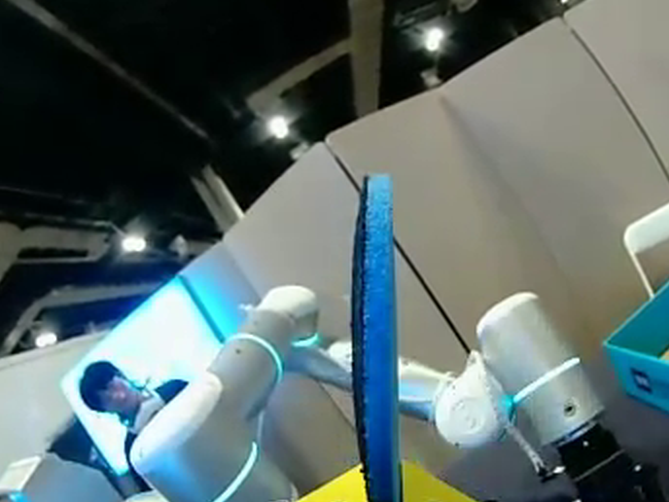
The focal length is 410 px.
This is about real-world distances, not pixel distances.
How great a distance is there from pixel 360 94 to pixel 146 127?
2669 mm

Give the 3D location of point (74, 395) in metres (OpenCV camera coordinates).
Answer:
(-1.524, 0.746, 1.903)

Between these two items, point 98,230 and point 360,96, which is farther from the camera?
point 360,96

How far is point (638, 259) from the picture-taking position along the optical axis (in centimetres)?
165.9

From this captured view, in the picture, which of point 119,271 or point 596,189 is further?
point 119,271

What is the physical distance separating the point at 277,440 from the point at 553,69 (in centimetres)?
253.5

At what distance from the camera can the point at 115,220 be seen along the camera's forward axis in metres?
4.677

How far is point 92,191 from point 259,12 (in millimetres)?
2643

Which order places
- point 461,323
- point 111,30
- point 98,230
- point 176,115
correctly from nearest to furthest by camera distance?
point 461,323 < point 111,30 < point 176,115 < point 98,230

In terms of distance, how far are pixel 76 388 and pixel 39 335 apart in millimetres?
3094

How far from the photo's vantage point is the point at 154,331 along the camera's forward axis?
195.2cm

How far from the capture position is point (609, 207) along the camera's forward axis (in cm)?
171.9

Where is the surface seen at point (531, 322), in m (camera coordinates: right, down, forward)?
(0.238, 0.082, 0.449)

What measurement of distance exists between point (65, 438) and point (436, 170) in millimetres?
3073

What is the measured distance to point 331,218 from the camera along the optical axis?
1830mm

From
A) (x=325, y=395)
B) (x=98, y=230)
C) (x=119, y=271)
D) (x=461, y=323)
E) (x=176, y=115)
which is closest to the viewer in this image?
(x=461, y=323)

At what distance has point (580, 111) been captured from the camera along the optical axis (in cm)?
170.7

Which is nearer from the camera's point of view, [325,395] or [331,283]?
[331,283]

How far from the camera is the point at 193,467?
34.9 cm

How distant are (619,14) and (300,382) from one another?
8.431 feet

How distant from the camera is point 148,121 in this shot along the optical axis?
13.070 feet

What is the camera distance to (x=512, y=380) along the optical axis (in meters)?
0.438

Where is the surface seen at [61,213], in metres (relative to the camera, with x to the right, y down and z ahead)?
(-3.190, -0.563, 4.001)
